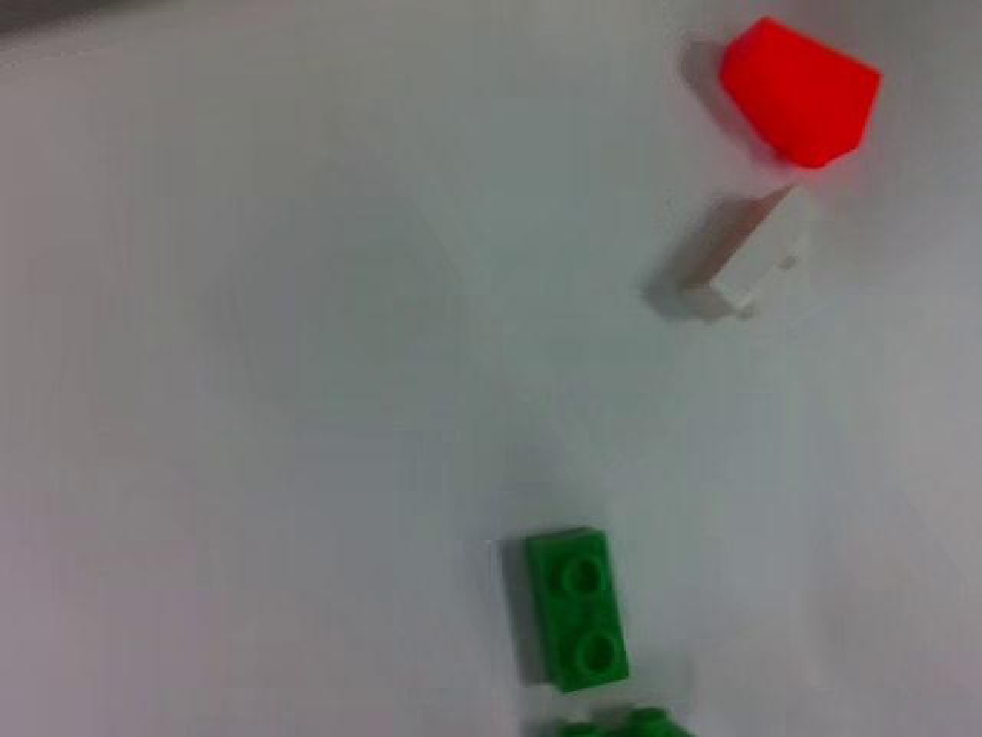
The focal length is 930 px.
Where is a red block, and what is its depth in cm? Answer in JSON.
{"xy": [806, 95], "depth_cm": 21.0}
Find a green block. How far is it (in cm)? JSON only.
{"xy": [571, 575], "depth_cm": 19.8}
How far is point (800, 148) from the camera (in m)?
0.215
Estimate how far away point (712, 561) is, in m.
0.214
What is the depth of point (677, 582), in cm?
21.2
